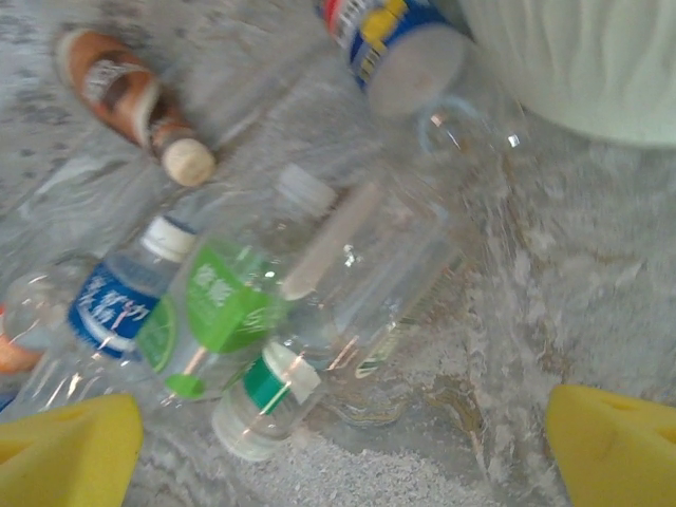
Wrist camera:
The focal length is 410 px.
Is the breadth of the orange-brown bottle smaller than 0.02 m?
A. Yes
B. No
-> B
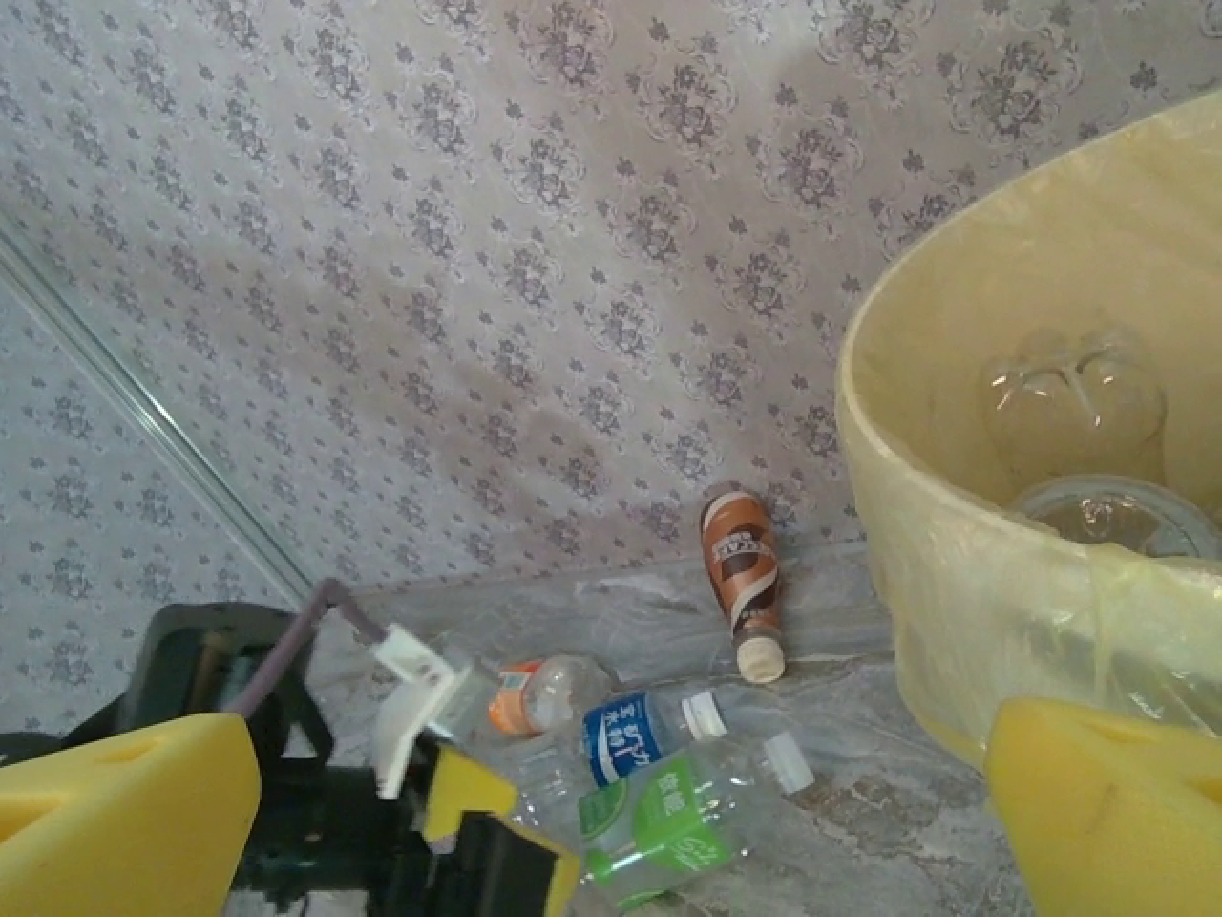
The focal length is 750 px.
Is the breadth of the brown label at pixel (736, 526) smaller than 0.03 m?
A. No
B. Yes
-> A
